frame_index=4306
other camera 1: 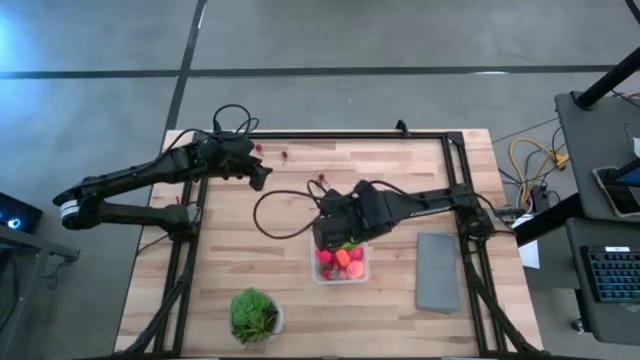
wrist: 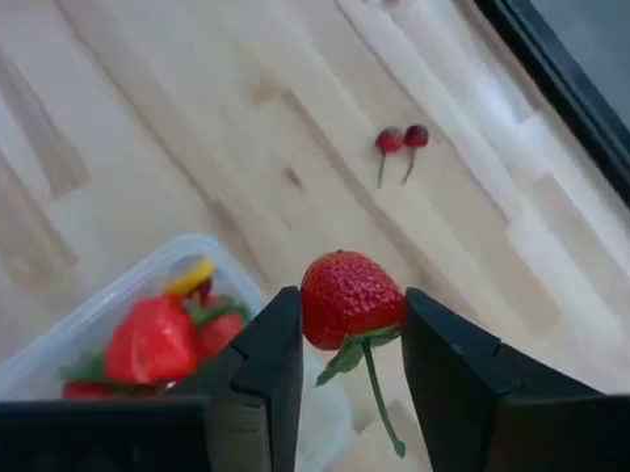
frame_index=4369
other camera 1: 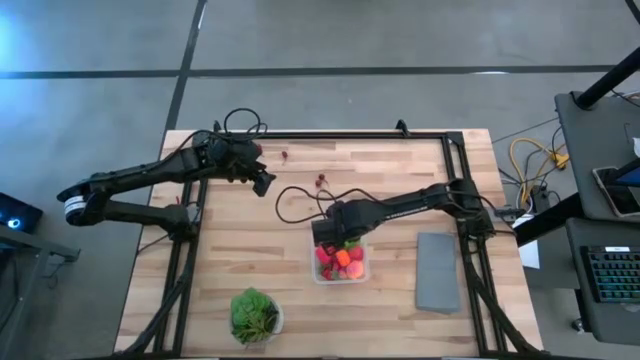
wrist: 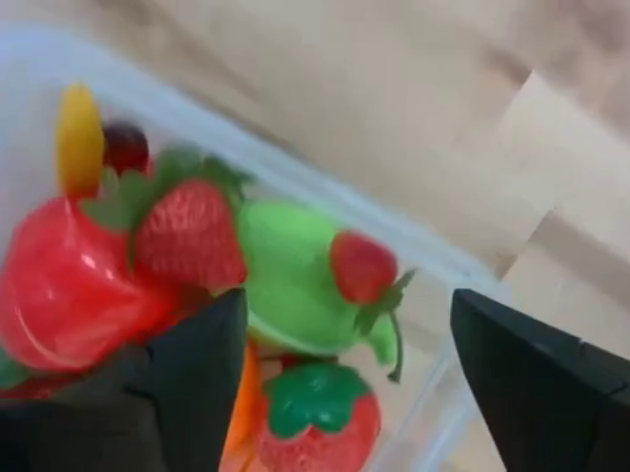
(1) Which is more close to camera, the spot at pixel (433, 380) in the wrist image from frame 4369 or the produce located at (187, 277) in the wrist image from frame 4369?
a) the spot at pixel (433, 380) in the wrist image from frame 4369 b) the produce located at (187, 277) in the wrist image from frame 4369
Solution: b
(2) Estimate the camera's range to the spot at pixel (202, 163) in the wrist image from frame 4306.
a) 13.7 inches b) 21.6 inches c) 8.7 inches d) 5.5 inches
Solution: a
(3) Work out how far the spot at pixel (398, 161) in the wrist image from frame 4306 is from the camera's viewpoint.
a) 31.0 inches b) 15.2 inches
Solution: b
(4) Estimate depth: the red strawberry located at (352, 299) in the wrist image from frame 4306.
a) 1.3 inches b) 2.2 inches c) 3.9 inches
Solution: c
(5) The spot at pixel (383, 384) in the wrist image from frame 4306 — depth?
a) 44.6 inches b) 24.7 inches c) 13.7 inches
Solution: c
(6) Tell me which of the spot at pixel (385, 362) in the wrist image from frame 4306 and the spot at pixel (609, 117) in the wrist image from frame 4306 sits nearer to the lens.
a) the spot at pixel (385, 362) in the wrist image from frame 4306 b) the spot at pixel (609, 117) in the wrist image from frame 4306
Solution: a
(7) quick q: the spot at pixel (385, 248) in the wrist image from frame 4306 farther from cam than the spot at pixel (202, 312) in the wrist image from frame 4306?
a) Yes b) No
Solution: a
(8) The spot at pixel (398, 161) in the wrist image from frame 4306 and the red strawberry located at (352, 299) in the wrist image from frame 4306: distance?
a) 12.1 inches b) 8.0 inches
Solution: a
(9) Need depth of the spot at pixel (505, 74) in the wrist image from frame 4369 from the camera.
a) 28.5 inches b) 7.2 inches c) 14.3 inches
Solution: b
